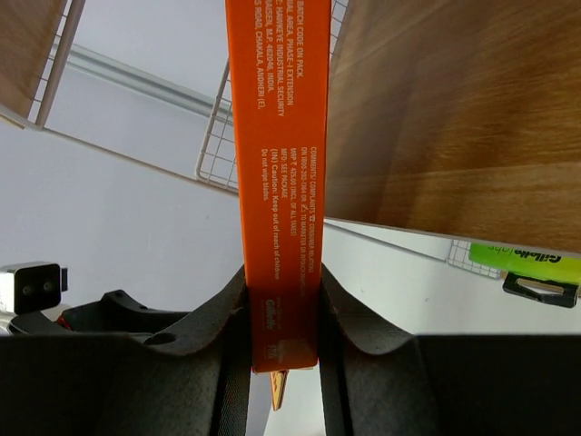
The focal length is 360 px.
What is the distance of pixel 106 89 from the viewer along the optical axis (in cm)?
61.3

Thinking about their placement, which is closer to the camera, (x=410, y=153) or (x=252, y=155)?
(x=252, y=155)

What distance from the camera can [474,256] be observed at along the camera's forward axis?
1.030 ft

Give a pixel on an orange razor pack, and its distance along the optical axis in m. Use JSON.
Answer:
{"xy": [277, 163], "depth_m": 0.097}

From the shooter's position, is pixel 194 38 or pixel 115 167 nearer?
pixel 194 38

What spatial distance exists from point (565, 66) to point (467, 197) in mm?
42

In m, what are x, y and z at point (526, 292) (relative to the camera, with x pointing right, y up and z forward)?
(0.195, -0.061, 0.289)

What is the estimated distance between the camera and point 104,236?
629 mm

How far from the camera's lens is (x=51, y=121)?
58.5 cm

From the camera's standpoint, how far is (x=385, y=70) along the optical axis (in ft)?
0.591

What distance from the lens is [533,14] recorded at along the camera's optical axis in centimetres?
10.7

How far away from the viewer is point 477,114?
0.384ft

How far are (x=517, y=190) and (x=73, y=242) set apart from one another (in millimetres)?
677

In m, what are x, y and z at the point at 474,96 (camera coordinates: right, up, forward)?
(0.063, 0.042, 0.120)

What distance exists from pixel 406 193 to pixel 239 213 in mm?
598

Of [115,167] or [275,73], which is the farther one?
[115,167]

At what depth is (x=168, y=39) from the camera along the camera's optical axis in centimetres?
47.9

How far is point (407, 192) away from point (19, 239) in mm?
663
